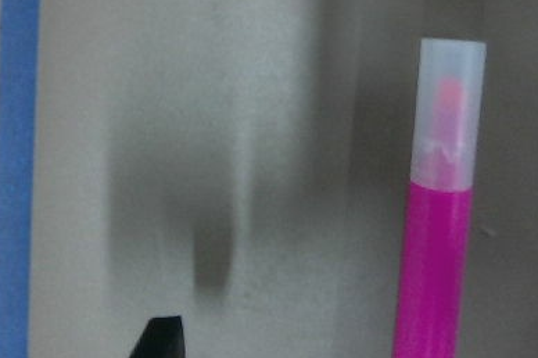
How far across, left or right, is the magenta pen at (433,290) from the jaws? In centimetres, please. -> right by 1.4
